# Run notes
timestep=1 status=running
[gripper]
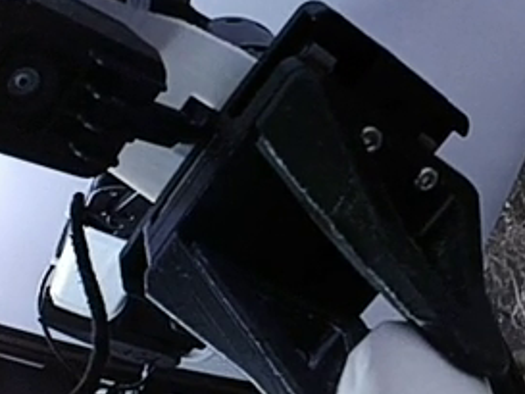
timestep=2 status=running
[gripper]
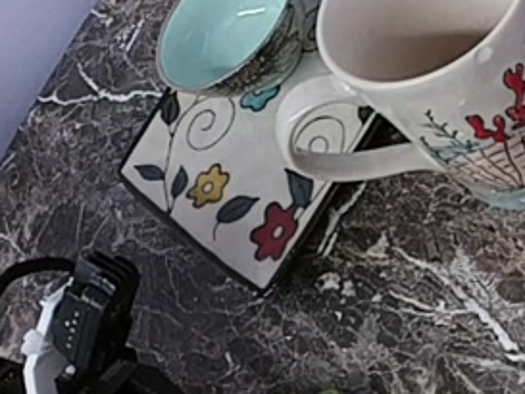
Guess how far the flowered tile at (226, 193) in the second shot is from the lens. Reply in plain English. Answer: The depth of the flowered tile at (226, 193) in the second shot is 454 millimeters.
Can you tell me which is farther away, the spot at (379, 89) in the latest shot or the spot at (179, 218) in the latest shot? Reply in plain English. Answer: Between the spot at (379, 89) in the latest shot and the spot at (179, 218) in the latest shot, the more distant from the lens is the spot at (179, 218) in the latest shot.
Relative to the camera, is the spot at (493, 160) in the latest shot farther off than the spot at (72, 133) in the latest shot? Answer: no
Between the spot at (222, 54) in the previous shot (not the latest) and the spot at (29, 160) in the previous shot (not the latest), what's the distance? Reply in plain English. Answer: A string stretched from the spot at (222, 54) in the previous shot (not the latest) to the spot at (29, 160) in the previous shot (not the latest) would measure 64 millimeters.
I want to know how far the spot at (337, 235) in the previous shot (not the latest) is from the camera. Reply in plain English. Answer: Looking through the camera, the spot at (337, 235) in the previous shot (not the latest) is about 137 millimeters away.
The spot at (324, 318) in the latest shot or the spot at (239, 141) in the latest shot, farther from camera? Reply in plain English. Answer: Checking the spot at (324, 318) in the latest shot against the spot at (239, 141) in the latest shot, the farther from the camera turns out to be the spot at (239, 141) in the latest shot.
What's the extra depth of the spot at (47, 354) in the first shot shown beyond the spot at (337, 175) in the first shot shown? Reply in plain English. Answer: The extra depth of the spot at (47, 354) in the first shot shown over the spot at (337, 175) in the first shot shown is 760 millimeters.
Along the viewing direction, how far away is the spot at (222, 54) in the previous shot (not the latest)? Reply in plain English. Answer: The range from the camera to the spot at (222, 54) in the previous shot (not the latest) is 181 millimeters.
